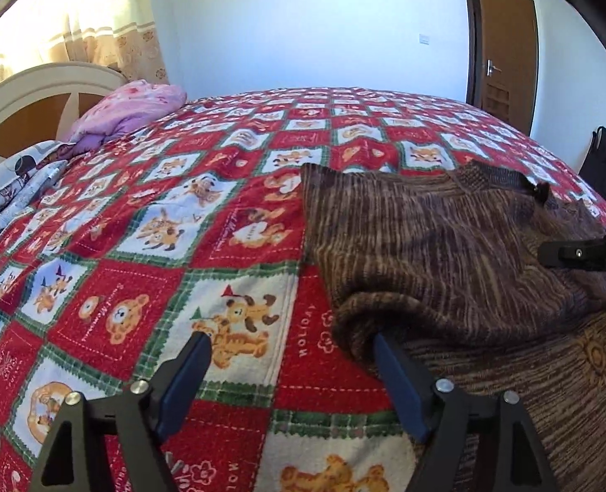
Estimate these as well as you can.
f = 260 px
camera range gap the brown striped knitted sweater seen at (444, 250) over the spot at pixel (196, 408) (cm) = 4.8
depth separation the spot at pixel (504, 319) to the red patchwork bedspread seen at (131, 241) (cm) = 8.8
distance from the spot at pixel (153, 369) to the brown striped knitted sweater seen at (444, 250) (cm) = 18.0
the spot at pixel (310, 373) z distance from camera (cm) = 10.7
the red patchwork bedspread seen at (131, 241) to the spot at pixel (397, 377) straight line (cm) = 22.3
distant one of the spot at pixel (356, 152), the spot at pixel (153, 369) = spot at pixel (356, 152)
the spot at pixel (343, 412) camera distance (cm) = 9.1
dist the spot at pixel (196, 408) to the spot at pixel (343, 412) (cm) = 6.7
